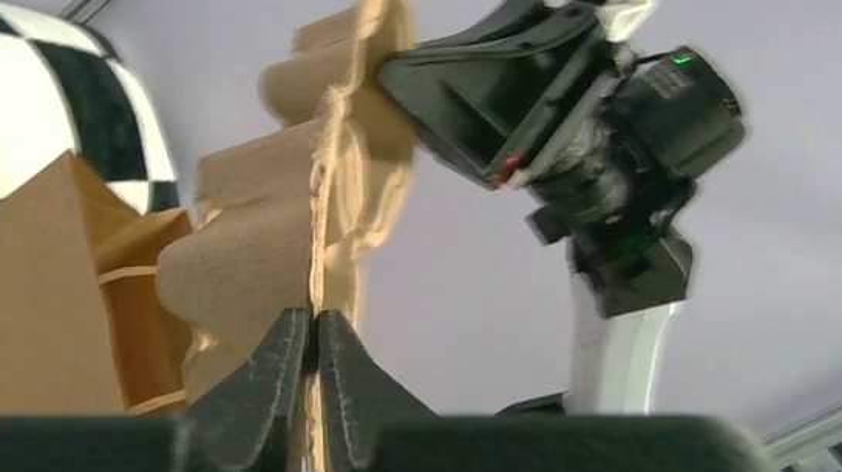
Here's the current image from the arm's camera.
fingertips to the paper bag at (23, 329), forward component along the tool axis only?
Around 9.8 cm to go.
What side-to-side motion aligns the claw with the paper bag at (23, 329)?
Maybe 15.3 cm to the left.
